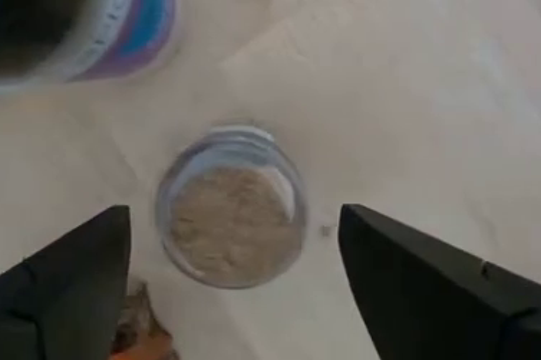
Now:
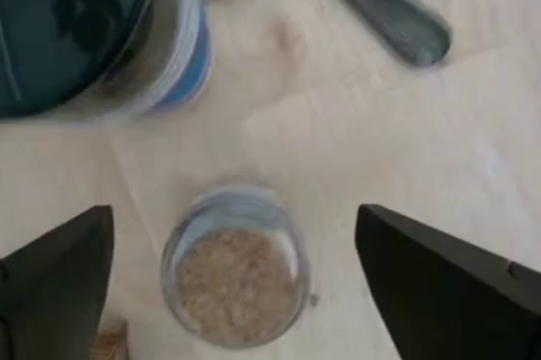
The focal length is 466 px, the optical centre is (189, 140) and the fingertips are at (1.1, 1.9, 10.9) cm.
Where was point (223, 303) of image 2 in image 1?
[220, 244]
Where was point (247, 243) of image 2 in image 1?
[234, 181]
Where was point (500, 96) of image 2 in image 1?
out of view
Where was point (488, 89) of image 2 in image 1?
out of view
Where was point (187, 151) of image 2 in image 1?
[172, 100]
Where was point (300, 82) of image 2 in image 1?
[276, 10]
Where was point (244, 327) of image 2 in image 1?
[246, 265]
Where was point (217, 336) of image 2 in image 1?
[221, 277]
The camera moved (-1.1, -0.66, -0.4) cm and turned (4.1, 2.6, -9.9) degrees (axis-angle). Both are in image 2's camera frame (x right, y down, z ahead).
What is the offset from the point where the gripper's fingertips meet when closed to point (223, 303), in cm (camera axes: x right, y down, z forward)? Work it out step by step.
Match in image 1: (220, 244)
Lens distortion: small
With the camera's turn undone = (220, 244) rotated by (-4.1, -2.6, 9.9) degrees = (178, 281)
Parallax in x = 178 - 223 = -45 px
Pixels from centre = 178 - 189 = -11 px
Depth = (focal length × move right - pixels from centre × move ahead) / parallax = (466 × (-1.1) - (-11) × (-0.4)) / (-45) = (-512.6 - 4.4) / (-45) = -517 / (-45) = 11.5 cm
Right of the camera = (x - centre x) × depth / focal length = (223 - 189) × 11.5 / 466 = 0.8 cm
Down from the camera = (y - centre y) × depth / focal length = (303 - 140) × 11.5 / 466 = 4.0 cm
Offset = (right, down, depth) - fingertips = (0.8, 4.0, 11.5) - (1.1, 1.9, 10.9) = (-0.3, 2.1, 0.6) cm
Is that point where the fingertips would close? no
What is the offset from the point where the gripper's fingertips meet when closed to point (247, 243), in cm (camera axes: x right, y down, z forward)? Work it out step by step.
Match in image 1: (234, 181)
Lens distortion: small
With the camera's turn undone = (234, 181) rotated by (-4.1, -2.6, 9.9) degrees = (203, 220)
Parallax in x = 203 - 247 = -44 px
Pixels from centre = 203 - 189 = 14 px
Depth = (focal length × move right - pixels from centre × move ahead) / parallax = (466 × (-1.1) - 14 × (-0.4)) / (-44) = (-512.6 - (-5.6)) / (-44) = -507 / (-44) = 11.5 cm
Right of the camera = (x - centre x) × depth / focal length = (247 - 189) × 11.5 / 466 = 1.4 cm
Down from the camera = (y - centre y) × depth / focal length = (243 - 140) × 11.5 / 466 = 2.5 cm
Offset = (right, down, depth) - fingertips = (1.4, 2.5, 11.5) - (1.1, 1.9, 10.9) = (0.3, 0.6, 0.6) cm
Is that point where the fingertips would close? yes
